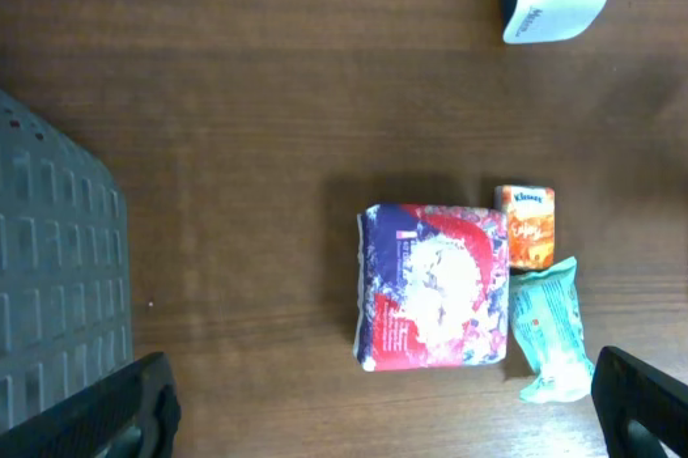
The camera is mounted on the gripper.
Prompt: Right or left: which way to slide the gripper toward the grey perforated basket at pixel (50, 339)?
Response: Left.

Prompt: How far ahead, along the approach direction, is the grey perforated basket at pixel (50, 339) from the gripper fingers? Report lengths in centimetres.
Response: 11.0 centimetres.

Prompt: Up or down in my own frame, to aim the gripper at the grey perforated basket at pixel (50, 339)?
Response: Down.

